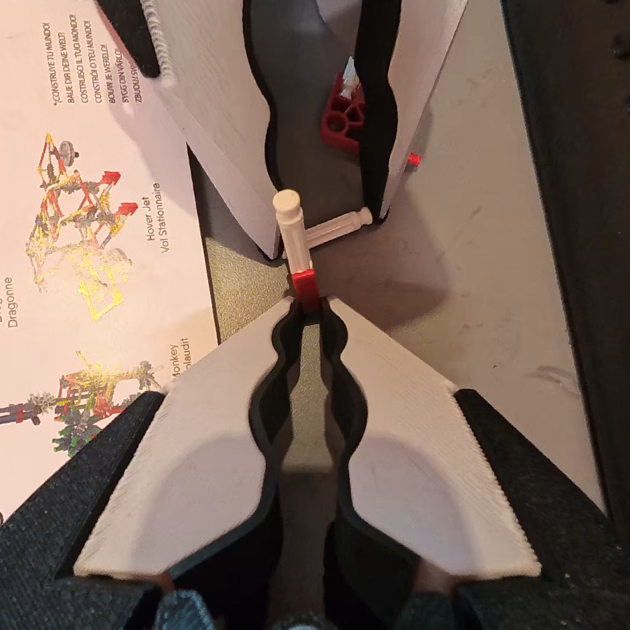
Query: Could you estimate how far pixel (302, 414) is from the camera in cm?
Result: 15.1 centimeters.
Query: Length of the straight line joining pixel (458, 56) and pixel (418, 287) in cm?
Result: 9.2 centimeters.
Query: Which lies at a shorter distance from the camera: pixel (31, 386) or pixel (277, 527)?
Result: Pixel (277, 527).
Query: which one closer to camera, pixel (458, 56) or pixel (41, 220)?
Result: Pixel (41, 220).
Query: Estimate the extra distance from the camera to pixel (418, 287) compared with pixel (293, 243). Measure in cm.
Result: 4.4 centimeters.
